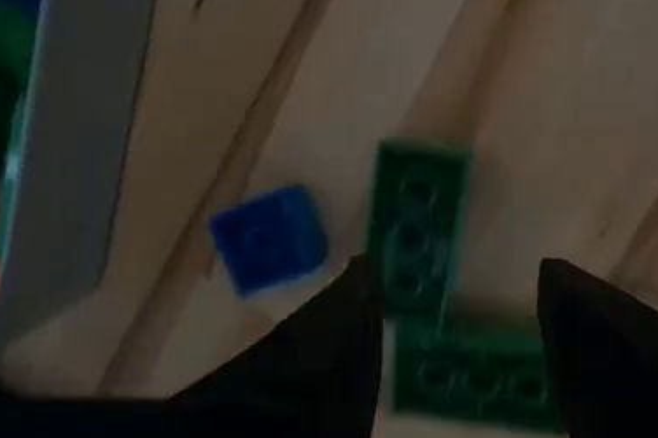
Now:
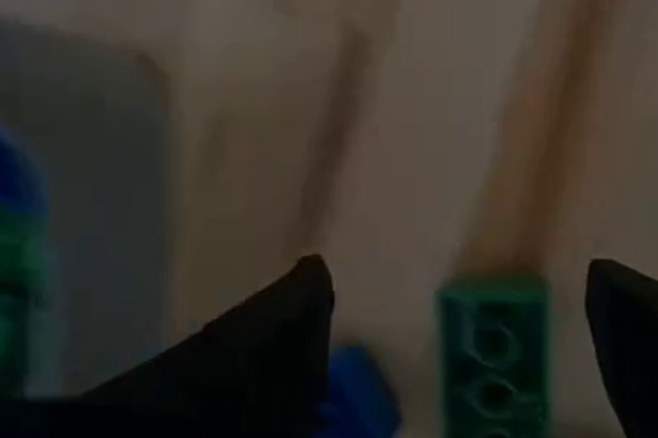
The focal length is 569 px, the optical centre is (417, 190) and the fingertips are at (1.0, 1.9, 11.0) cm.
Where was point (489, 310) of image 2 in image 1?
[418, 167]
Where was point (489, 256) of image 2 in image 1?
[427, 129]
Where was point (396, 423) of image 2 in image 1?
[324, 253]
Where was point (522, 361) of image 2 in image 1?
[439, 208]
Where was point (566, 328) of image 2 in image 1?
[480, 192]
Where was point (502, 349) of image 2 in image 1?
[425, 198]
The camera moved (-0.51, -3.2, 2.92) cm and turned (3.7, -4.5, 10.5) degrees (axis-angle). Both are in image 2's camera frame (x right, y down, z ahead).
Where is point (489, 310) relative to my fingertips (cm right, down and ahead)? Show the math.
Same point in image 1: (418, 167)
Lens distortion: small
Without the rotation = (418, 167) rotated by (-3.7, 4.5, -10.5) degrees = (462, 200)
Disparity in y = 200 − 310 = -110 px
Pixels from centre = 200 − 190 = 10 px
Depth = (focal length × move down − pixels from centre × move ahead) / disparity = (569 × (-3.2) − 10 × 2.92) / (-110) = (-1820.8 − 29.2) / (-110) = -1850 / (-110) = 16.8 cm
Right of the camera = (x − centre x) × depth / focal length = (489 − 417) × 16.8 / 569 = 2.1 cm
Down from the camera = (y − centre y) × depth / focal length = (310 − 190) × 16.8 / 569 = 3.5 cm
From the fingertips = (right, down, depth) − fingertips = (2.1, 3.5, 16.8) − (1.0, 1.9, 11.0) = (1.1, 1.6, 5.8) cm
Would the fingertips close on that exact spot? no
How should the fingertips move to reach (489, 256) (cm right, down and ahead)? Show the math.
Same point in image 1: (427, 129)
Lens distortion: small
Without the rotation = (427, 129) rotated by (-3.7, 4.5, -10.5) degrees = (464, 161)
Disparity in y = 161 − 256 = -95 px
Pixels from centre = 161 − 190 = -29 px
Depth = (focal length × move down − pixels from centre × move ahead) / disparity = (569 × (-3.2) − (-29) × 2.92) / (-95) = (-1820.8 − (-84.68)) / (-95) = -1736.12 / (-95) = 18.3 cm
Right of the camera = (x − centre x) × depth / focal length = (489 − 417) × 18.3 / 569 = 2.3 cm
Down from the camera = (y − centre y) × depth / focal length = (256 − 190) × 18.3 / 569 = 2.1 cm
From the fingertips = (right, down, depth) − fingertips = (2.3, 2.1, 18.3) − (1.0, 1.9, 11.0) = (1.3, 0.2, 7.3) cm
Would the fingertips close on that exact spot? no
